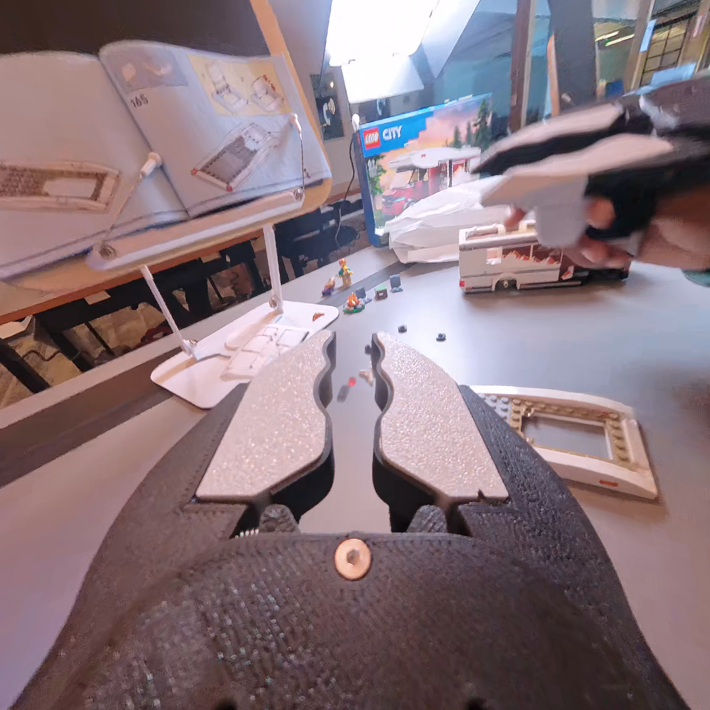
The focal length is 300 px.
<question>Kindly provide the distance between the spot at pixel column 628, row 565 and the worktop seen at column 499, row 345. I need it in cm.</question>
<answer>That's roughly 19.0 centimetres.</answer>
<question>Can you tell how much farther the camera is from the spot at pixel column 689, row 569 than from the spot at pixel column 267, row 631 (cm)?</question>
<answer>Estimated 9.2 centimetres.</answer>
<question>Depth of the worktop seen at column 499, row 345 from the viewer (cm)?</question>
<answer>It's 29.6 centimetres away.</answer>
